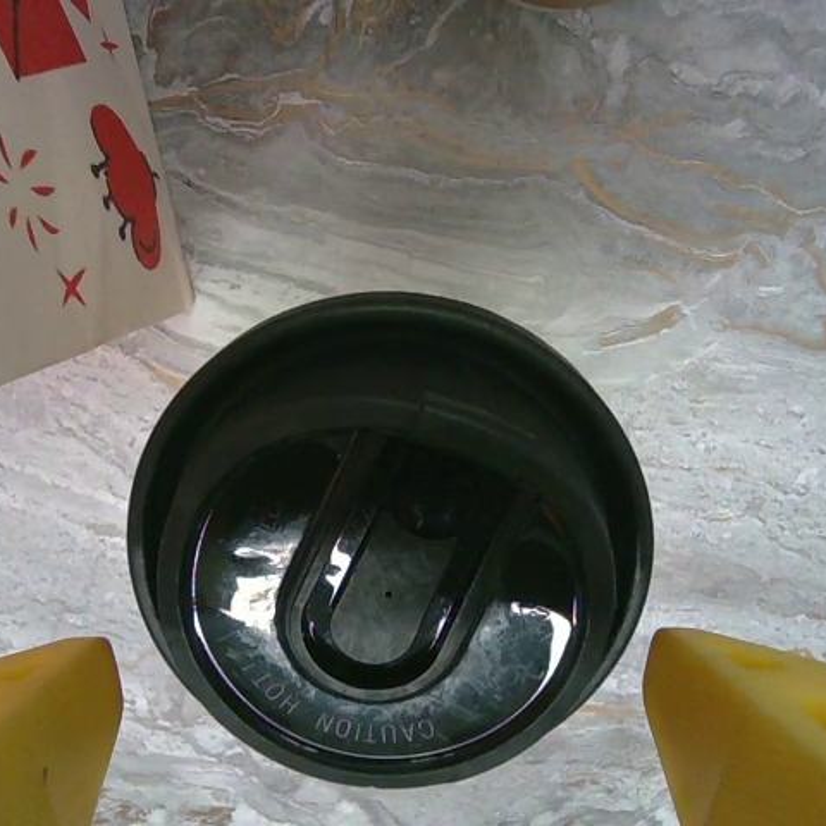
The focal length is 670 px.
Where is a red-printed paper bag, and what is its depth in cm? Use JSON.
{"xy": [0, 236], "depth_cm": 10.9}
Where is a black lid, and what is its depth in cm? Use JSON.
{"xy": [391, 523], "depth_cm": 9.6}
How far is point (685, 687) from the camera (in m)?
0.083
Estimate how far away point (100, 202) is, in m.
0.145
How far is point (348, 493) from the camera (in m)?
0.094
